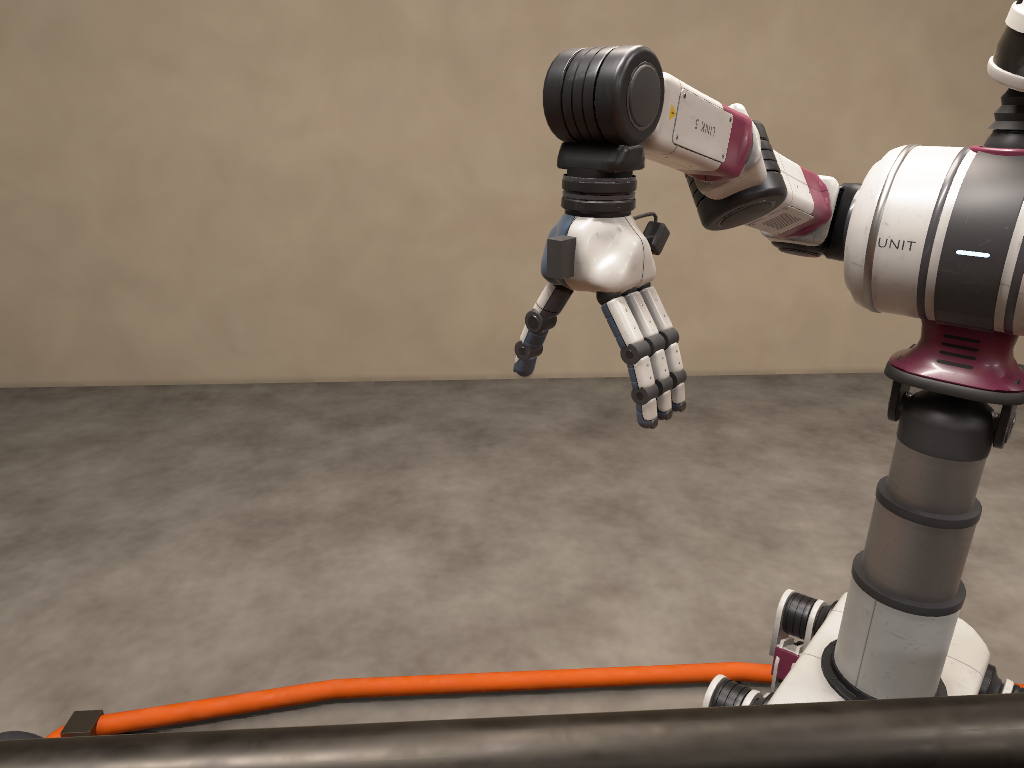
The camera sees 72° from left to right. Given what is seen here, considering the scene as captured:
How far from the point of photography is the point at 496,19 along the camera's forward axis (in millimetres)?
3428

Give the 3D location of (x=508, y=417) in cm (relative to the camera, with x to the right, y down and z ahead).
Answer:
(-1.8, 17.1, 361.2)

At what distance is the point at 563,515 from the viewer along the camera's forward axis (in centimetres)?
275.0

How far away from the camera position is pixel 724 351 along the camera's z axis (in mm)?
4140

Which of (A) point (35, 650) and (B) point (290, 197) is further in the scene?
(B) point (290, 197)

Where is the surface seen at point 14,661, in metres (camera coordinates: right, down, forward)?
(-1.419, 0.791, 2.014)

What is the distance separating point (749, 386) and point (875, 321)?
0.86m

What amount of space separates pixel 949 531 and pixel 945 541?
0.69 inches

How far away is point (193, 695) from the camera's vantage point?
6.242ft

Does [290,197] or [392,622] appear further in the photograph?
[290,197]

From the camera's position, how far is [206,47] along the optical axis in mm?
3393

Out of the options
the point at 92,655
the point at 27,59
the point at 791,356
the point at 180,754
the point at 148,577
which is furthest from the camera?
the point at 791,356

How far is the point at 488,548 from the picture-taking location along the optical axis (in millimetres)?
2542

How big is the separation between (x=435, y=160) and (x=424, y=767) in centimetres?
334.6

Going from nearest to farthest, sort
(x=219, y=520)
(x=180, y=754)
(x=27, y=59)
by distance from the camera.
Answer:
(x=180, y=754) → (x=219, y=520) → (x=27, y=59)

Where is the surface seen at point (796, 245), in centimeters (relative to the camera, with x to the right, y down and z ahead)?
(42.5, -20.7, 105.5)

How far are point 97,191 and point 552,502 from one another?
9.208ft

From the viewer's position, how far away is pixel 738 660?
2.04m

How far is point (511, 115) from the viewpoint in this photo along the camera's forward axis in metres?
3.59

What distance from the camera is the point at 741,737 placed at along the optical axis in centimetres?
71.3

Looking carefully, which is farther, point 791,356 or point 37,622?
point 791,356

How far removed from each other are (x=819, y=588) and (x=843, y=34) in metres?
2.79

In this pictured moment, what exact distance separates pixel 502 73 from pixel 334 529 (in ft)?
7.70
